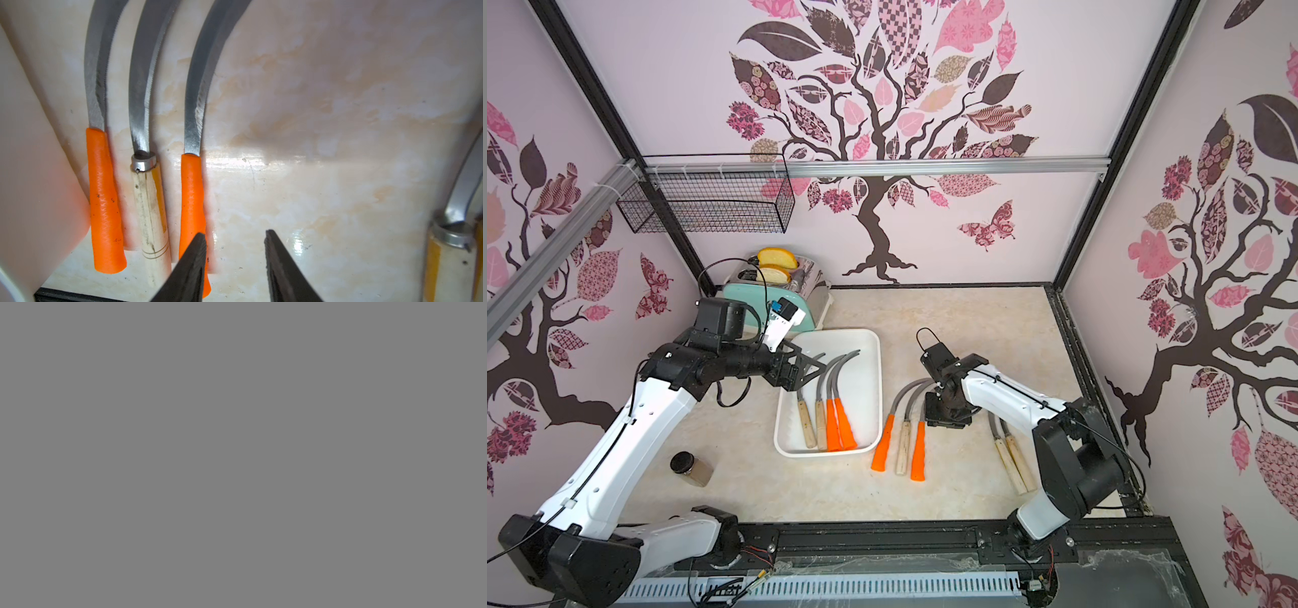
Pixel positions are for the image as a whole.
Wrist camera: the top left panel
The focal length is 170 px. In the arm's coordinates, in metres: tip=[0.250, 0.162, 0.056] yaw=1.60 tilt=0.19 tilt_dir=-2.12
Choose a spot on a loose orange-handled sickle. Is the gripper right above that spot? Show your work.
Loose orange-handled sickle: at (191, 199)
Spot straight below the gripper: (246, 188)
Gap right in the picture ≈ -0.043 m
Gap up in the picture ≈ -0.007 m
Picture right, in the arm's axes = (cos(yaw), sin(yaw)) = (cos(1.60), sin(1.60)) = (-0.029, 1.000)
Picture up, in the arm's axes = (-sin(yaw), cos(yaw)) = (-1.000, -0.029)
Move = gap right · picture right + gap up · picture up = -0.043 · (-0.029, 1.000) + (-0.007) · (-1.000, -0.029) = (0.008, -0.043) m
Goal = tip + move = (0.250, 0.162) + (0.008, -0.043) = (0.258, 0.119) m
Length of the move = √(0.008² + (-0.043)²) = 0.044 m
Lined up (within 0.02 m)? 0.044 ≥ 0.02, so no
